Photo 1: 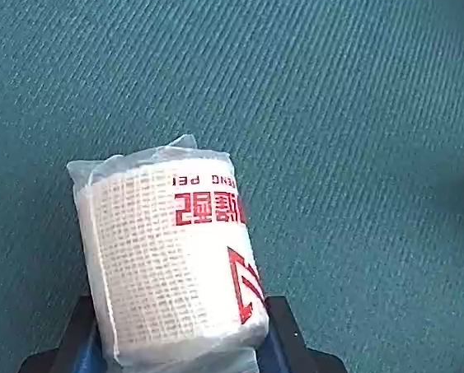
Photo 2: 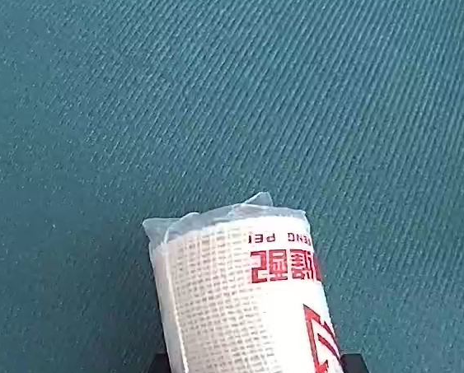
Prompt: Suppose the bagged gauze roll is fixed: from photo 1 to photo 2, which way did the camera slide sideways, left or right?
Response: left

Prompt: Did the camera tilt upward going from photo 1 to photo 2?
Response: yes

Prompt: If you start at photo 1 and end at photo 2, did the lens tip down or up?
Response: up

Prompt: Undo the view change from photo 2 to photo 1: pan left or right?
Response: left

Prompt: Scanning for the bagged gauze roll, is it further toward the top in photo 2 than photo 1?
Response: no

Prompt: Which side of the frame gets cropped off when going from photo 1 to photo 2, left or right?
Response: right

